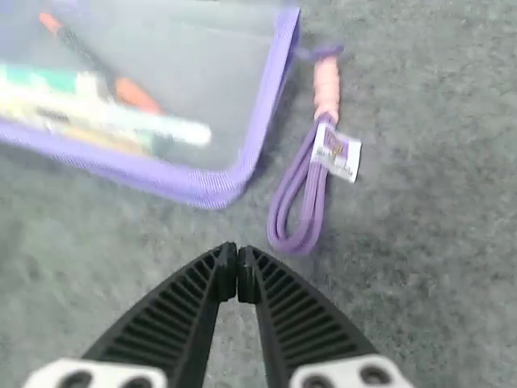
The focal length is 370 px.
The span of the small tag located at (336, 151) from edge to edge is 0.03 m.
